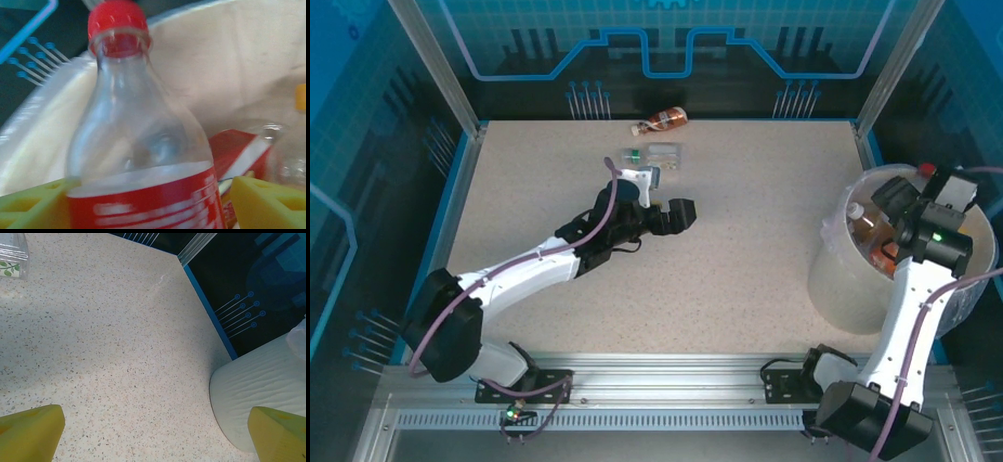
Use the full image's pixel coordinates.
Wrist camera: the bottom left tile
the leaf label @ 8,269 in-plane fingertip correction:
left: 8.2 inches / up: 2.1 inches
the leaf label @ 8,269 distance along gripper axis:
8.3 inches
